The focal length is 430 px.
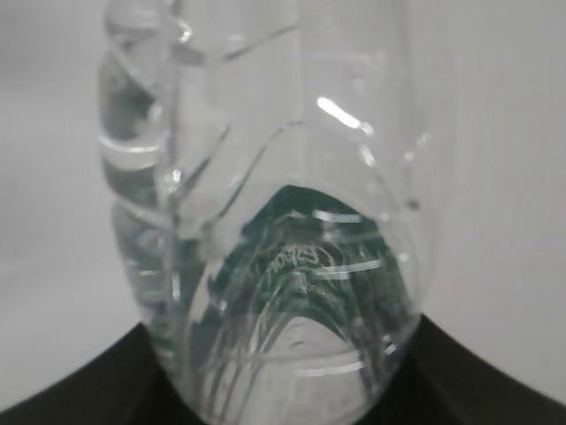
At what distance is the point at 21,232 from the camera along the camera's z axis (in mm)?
221

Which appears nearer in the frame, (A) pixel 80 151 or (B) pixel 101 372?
(B) pixel 101 372

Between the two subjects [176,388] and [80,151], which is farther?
[80,151]

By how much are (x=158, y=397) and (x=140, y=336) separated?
15mm

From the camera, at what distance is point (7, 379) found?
0.23 m

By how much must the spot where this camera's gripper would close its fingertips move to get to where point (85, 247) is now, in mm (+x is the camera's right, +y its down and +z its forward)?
(-120, 5, 145)

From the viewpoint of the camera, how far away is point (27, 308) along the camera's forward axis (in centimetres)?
23.3

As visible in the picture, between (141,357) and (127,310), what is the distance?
0.850ft

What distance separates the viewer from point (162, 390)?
0.08 m

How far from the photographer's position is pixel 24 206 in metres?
0.22

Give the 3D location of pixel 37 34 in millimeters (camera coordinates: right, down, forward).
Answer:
(-120, -79, 212)

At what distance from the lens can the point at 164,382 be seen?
0.256ft

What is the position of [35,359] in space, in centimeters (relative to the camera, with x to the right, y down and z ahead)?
(-13.8, 9.0, 24.3)

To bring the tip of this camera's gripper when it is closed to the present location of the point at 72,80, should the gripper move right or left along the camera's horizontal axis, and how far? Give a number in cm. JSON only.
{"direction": "left", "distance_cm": 11.4}

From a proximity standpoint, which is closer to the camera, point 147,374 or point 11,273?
point 147,374

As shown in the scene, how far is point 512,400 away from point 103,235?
0.26m

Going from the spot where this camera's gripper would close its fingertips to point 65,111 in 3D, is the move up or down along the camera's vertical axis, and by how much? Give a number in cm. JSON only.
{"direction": "up", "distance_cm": 7.2}

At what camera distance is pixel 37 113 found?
0.22 m

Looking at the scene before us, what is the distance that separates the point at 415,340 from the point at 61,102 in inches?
8.71

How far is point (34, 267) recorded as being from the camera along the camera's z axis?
0.23 meters

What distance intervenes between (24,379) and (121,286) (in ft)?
0.27

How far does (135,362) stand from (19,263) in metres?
0.18

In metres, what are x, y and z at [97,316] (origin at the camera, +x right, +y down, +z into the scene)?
(-0.123, 0.078, 0.287)

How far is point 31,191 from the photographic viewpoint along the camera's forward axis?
0.22m

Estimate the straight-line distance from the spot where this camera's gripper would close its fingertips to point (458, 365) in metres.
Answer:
0.06
